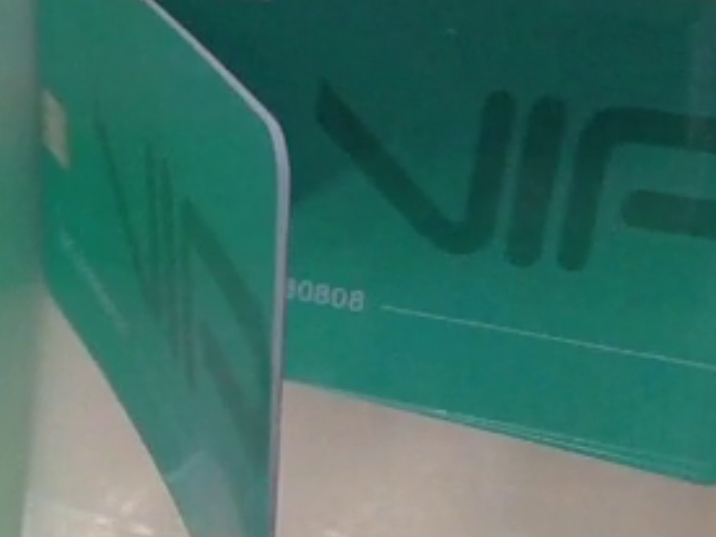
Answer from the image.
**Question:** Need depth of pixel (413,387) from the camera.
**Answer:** about 12.4 cm

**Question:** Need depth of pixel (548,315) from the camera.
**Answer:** about 12.0 cm

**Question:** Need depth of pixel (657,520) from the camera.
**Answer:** about 13.2 cm

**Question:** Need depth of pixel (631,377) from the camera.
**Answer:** about 11.9 cm

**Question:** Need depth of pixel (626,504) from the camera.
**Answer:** about 13.1 cm

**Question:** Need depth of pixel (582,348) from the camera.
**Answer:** about 11.9 cm

